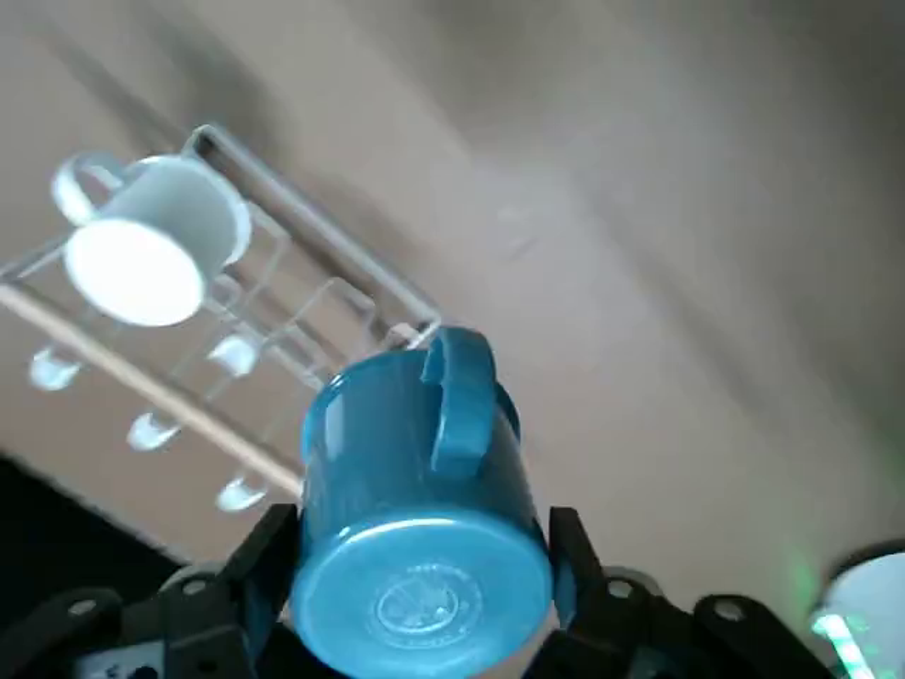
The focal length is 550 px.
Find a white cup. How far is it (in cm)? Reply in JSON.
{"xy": [146, 251], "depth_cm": 28.0}
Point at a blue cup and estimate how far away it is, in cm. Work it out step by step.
Position in the image: (422, 580)
Opposite edges: (302, 535), (526, 486)
Size in pixels = sqrt((526 - 302)**2 + (535 - 486)**2) = 229 px
True size ~ 5.5 cm
Distance from the camera = focal length * true size / size in pixels = 550 * 5.5 / 229 = 13.2 cm
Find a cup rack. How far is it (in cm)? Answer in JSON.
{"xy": [398, 318], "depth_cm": 46.6}
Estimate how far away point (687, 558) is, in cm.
58.4
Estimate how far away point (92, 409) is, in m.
0.58
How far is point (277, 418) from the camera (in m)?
0.55
